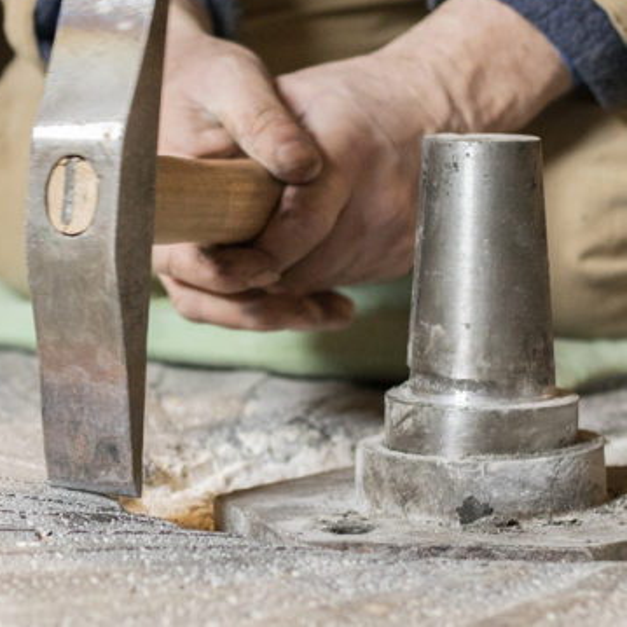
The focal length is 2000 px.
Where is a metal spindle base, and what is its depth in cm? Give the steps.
Location: (481, 482)
Edge pixels: (355, 484), (605, 479)
Apparent span = √((605 − 355)² + (484 − 479)²) = 250 px
Real span ≈ 10.0 cm
Distance = focal length × real span / apparent span = 2000 × 10.0 / 250 = 80.0 cm
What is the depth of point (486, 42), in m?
1.022
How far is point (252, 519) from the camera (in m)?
0.816
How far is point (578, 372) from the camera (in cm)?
109.3
